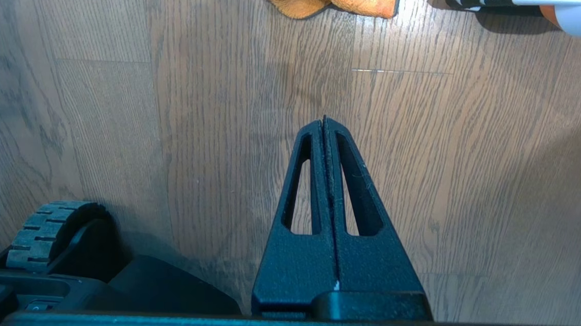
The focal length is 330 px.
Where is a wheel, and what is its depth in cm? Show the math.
Pixel: (50, 227)
Opposite edges: (35, 213), (65, 248)
Apparent size = sqrt((65 - 35)**2 + (248 - 213)**2) = 46 px
Actual size ~ 5.8 cm
Distance from the camera = focal length * actual size / apparent size = 330 * 5.8 / 46 = 41.6 cm
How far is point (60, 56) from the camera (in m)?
0.422
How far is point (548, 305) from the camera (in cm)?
52.9
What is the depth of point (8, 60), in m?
0.427
